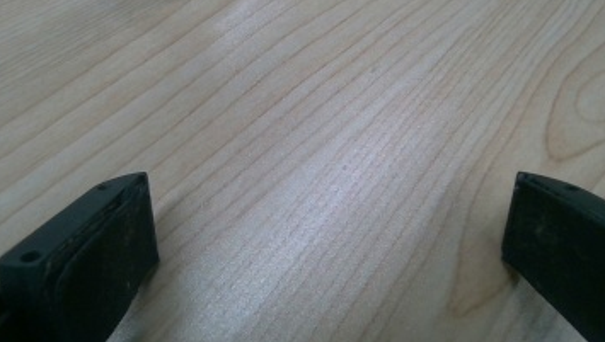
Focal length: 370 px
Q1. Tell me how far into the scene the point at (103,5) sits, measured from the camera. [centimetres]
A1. 13.2

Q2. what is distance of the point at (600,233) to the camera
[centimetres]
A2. 6.6

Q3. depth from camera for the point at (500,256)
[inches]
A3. 3.8

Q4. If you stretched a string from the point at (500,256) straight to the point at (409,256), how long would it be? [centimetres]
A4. 2.3

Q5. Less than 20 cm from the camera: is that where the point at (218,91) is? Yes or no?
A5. yes

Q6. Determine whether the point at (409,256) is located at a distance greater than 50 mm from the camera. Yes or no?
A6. yes

